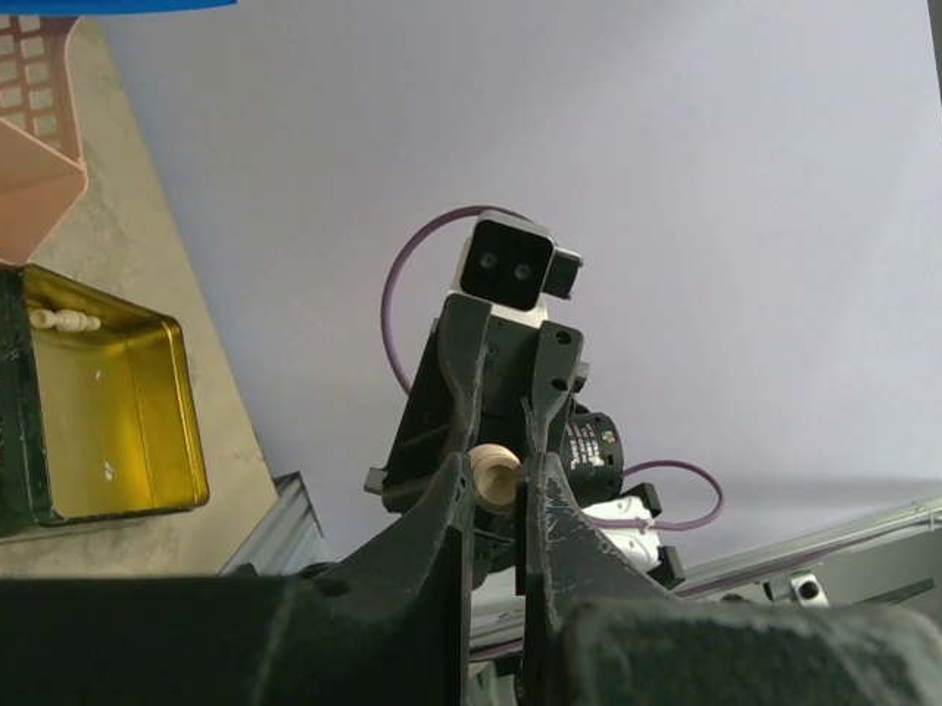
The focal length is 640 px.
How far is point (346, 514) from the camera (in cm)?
85.4
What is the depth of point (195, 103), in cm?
72.7
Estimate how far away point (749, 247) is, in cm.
79.7
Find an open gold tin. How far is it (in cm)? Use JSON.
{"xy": [133, 427], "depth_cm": 53.5}
